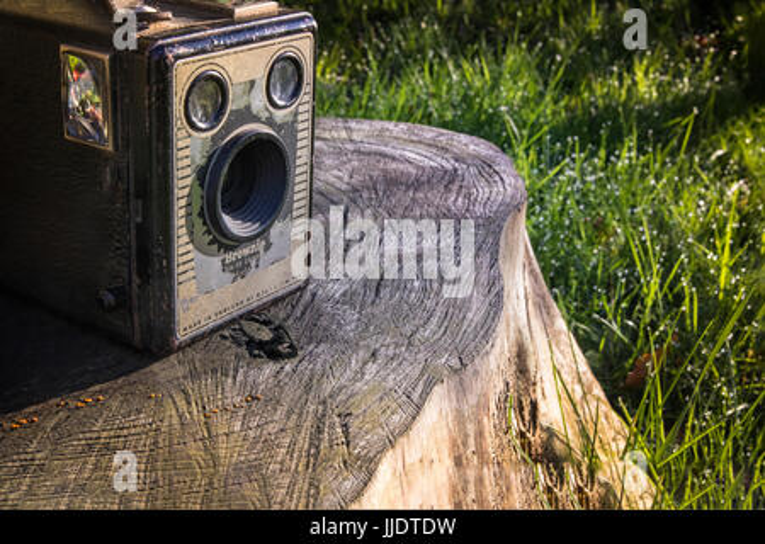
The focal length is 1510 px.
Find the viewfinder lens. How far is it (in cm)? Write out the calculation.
Position in the image: (206, 101)
Edges: (199, 130), (213, 72)
Apparent size = sqrt((213 - 199)^2 + (130 - 72)^2) = 60 px
Actual size: about 2.0 cm
Distance = focal length * actual size / apparent size = 1510 * 2.0 / 60 = 50.3 cm
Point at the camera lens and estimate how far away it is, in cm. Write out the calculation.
Position in the image: (247, 186)
Edges: (226, 242), (266, 131)
Apparent size = sqrt((266 - 226)^2 + (242 - 131)^2) = 118 px
Actual size: about 4.3 cm
Distance = focal length * actual size / apparent size = 1510 * 4.3 / 118 = 55.0 cm
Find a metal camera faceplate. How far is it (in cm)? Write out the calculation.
Position in the image: (196, 242)
Edges: (213, 323), (260, 45)
Apparent size = sqrt((260 - 213)^2 + (323 - 45)^2) = 282 px
Actual size: about 10.0 cm
Distance = focal length * actual size / apparent size = 1510 * 10.0 / 282 = 53.5 cm
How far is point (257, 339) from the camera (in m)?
0.541
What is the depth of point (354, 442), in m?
0.479
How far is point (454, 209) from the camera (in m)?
0.648
